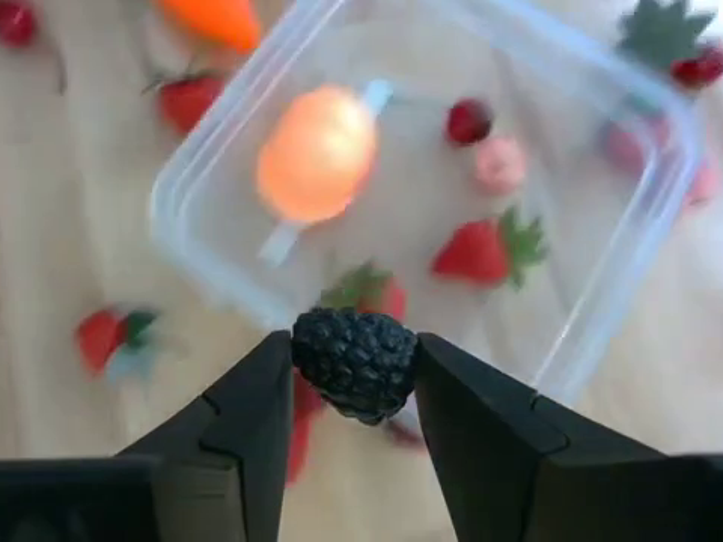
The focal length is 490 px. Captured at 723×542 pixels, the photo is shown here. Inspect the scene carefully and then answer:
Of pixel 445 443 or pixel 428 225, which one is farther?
pixel 428 225

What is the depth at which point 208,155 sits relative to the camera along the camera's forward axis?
0.250m

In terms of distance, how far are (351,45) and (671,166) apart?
0.626 feet

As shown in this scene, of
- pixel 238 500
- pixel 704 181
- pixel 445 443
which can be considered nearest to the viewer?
pixel 238 500

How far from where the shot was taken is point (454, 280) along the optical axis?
0.837ft

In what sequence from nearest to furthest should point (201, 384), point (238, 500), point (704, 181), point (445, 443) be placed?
point (238, 500) → point (445, 443) → point (201, 384) → point (704, 181)

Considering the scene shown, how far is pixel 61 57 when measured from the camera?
0.251 meters

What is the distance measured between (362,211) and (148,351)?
4.97 inches

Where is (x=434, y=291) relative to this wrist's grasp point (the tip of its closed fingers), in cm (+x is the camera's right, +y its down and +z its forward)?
(3.6, -0.9, 14.3)

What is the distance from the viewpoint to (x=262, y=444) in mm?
66

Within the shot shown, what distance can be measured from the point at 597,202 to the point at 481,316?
0.305 feet

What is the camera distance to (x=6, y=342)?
0.717 ft

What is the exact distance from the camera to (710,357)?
0.265m

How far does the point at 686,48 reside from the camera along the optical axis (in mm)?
275

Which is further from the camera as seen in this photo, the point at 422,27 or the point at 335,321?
the point at 422,27

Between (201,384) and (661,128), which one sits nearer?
(201,384)

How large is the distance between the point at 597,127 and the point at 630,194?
0.042 m

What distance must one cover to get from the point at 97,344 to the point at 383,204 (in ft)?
0.502

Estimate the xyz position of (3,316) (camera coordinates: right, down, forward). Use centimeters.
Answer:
(-17.4, 2.2, 22.1)

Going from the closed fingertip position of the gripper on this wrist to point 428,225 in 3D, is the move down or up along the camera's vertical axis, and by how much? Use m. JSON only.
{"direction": "up", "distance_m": 0.043}

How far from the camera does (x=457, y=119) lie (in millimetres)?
258

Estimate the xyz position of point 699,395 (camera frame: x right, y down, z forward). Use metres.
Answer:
(0.170, 0.063, 0.260)

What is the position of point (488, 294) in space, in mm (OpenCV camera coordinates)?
(64, 12, 256)

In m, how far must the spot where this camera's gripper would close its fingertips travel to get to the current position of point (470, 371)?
0.030

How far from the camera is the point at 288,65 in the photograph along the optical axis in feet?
0.878

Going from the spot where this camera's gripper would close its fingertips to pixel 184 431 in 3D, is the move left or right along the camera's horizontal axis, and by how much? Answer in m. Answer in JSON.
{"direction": "left", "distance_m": 0.023}

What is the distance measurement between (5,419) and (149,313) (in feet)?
0.290
